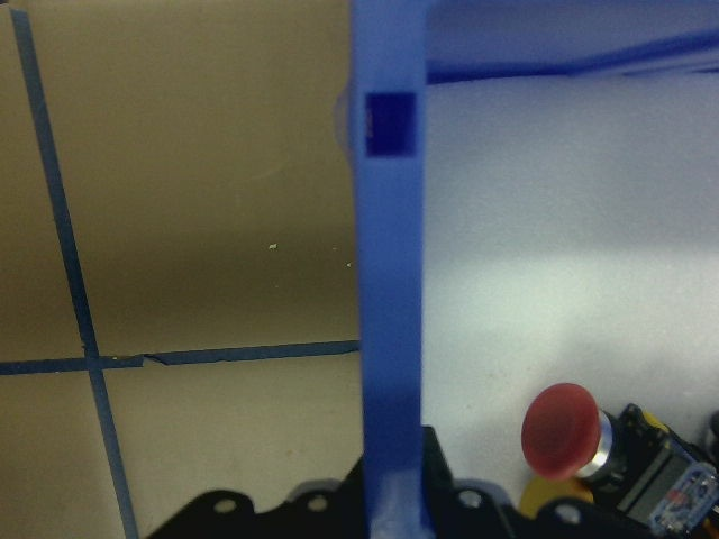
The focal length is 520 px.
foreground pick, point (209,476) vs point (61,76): Point (61,76)
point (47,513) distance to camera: 39.5 centimetres
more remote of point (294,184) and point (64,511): Point (64,511)
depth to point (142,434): 38.0 centimetres
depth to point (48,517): 39.5 centimetres
